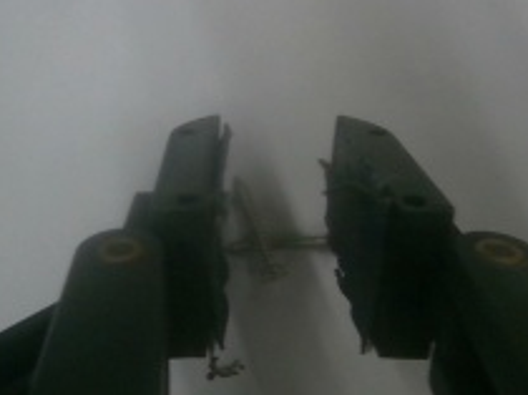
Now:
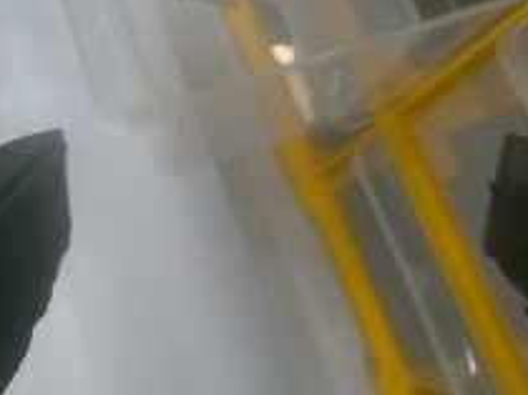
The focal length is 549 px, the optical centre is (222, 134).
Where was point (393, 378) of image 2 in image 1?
out of view
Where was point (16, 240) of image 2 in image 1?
on the gripper
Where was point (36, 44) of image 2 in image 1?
out of view
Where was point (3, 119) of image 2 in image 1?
out of view
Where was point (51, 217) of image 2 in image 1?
on the gripper
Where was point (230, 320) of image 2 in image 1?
out of view
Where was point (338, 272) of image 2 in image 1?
out of view
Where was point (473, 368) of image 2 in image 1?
out of view
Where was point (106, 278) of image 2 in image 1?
out of view
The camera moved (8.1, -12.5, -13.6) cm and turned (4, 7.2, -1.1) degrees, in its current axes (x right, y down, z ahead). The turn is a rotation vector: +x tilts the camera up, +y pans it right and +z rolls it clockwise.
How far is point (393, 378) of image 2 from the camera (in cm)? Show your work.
In image 1: out of view, so can't triangulate
Depth ≈ 27.0 cm
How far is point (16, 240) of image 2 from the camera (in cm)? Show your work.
In image 1: it moves with the camera, so can't triangulate
Depth ≈ 7.4 cm
